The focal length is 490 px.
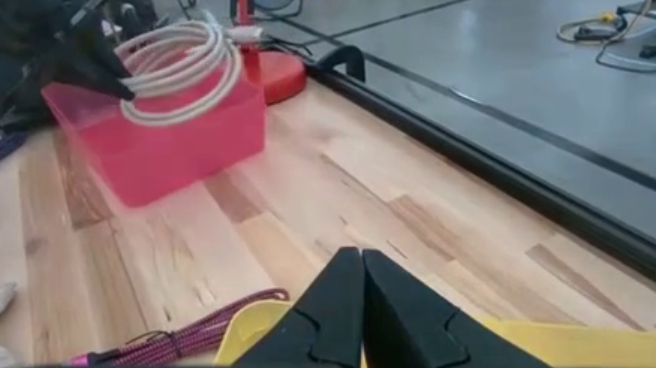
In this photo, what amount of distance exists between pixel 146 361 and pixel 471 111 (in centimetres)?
236.0

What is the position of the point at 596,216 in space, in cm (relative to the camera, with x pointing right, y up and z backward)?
(20.5, -2.5, -37.7)

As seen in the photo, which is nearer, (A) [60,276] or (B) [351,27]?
(A) [60,276]

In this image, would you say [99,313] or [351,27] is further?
[351,27]

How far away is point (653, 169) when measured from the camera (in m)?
1.917

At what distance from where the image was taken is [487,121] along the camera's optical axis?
2363 mm

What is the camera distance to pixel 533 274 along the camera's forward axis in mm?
352

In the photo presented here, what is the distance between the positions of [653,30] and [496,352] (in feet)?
12.178

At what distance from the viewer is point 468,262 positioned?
0.369 meters

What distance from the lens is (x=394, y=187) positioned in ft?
1.500

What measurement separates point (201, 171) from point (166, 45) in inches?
5.86

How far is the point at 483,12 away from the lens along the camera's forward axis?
3720 mm

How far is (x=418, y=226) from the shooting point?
407mm

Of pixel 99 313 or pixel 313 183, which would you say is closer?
pixel 99 313

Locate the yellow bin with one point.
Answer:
(554, 362)

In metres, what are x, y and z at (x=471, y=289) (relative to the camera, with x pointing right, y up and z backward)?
(0.101, -0.075, -0.346)

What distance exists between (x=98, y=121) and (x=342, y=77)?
321 mm

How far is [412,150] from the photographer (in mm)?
508
